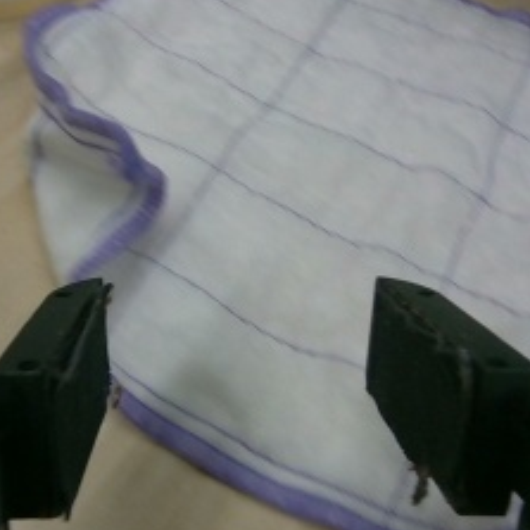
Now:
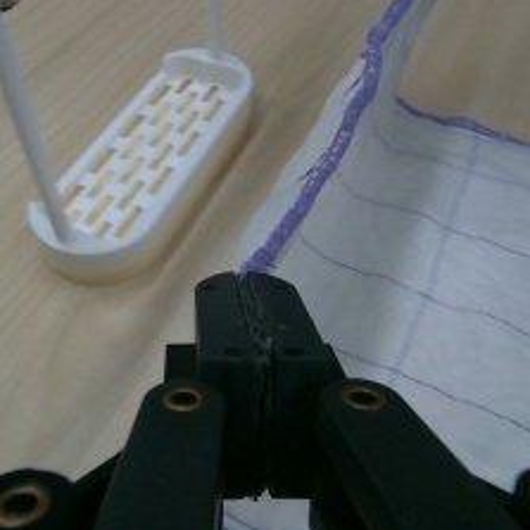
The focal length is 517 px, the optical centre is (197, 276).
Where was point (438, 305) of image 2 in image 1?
[333, 107]
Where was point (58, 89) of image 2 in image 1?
out of view
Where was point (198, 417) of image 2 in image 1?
on the gripper
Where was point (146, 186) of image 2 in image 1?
out of view
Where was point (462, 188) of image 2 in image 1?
[396, 17]
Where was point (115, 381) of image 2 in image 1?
out of view
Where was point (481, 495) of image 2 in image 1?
on the gripper
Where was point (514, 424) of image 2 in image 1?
[375, 220]
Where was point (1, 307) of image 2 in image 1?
out of view
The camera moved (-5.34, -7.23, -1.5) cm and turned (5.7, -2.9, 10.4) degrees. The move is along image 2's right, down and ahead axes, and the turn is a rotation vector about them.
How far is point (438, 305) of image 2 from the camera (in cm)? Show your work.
Match in image 1: (333, 107)
Lens distortion: small
Without the rotation = (333, 107) rotated by (-5.7, 2.9, -10.4) degrees = (329, 137)
Disparity in y = 137 - 305 = -168 px
Pixels from centre = 137 - 276 = -139 px
Depth = (focal length · move down - pixels from centre · move ahead) / disparity = (517 · (-7.23) - (-139) · (-1.5)) / (-168) = (-3737.91 - 208.5) / (-168) = -3946.41 / (-168) = 23.5 cm
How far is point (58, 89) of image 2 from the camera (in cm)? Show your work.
Match in image 1: out of view, so can't triangulate
Estimated depth ≈ 33.8 cm
